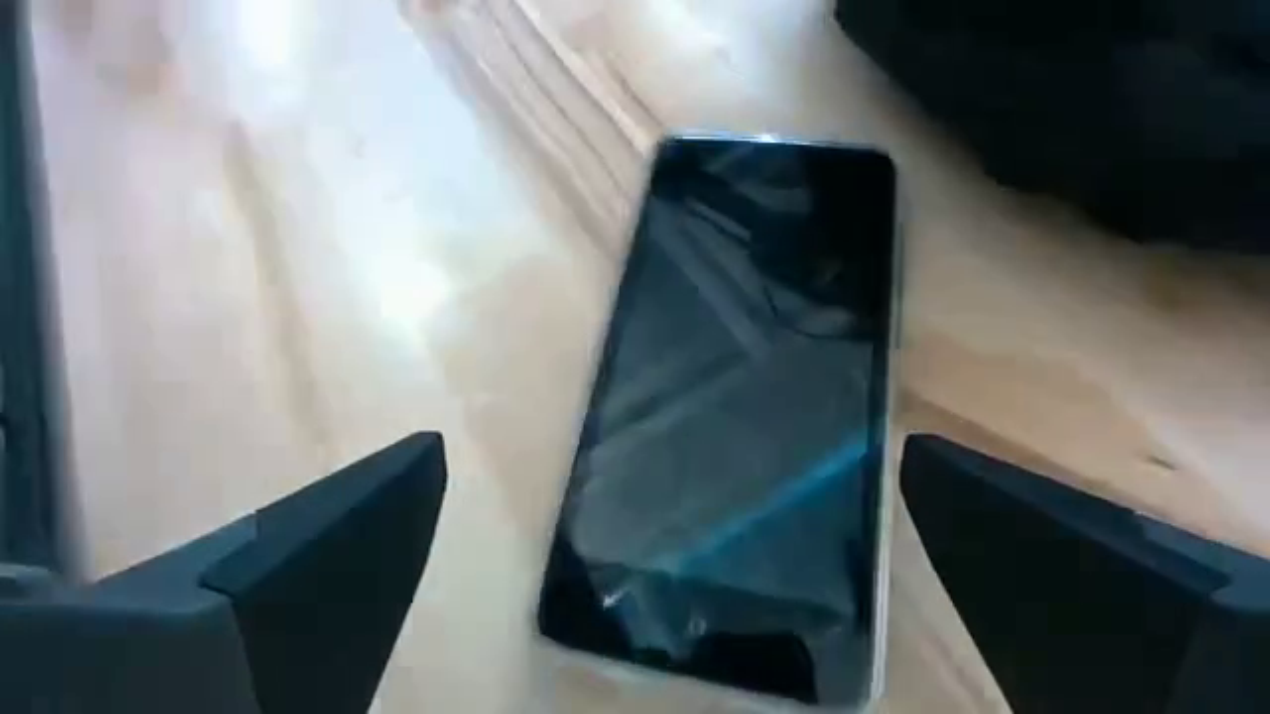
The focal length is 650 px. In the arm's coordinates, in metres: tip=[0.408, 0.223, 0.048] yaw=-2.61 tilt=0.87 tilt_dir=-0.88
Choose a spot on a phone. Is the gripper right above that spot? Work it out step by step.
Phone: at (735, 415)
Spot straight below the gripper: (716, 531)
Error right in the picture ≈ 0.006 m
Error up in the picture ≈ 0.028 m
Picture right, in the arm's axes = (cos(yaw), sin(yaw)) = (cos(-2.61), sin(-2.61)) = (-0.862, -0.507)
Picture up, in the arm's axes = (-sin(yaw), cos(yaw)) = (0.507, -0.862)
Move = error right × picture right + error up × picture up = 0.006 × (-0.862, -0.507) + 0.028 × (0.507, -0.862) = (0.009, -0.027) m
Goal = tip + move = (0.408, 0.223) + (0.009, -0.027) = (0.417, 0.196) m
Distance to move = √(0.009² + (-0.027)²) = 0.028 m
Lined up (within 0.02 m)? 0.028 ≥ 0.02, so no
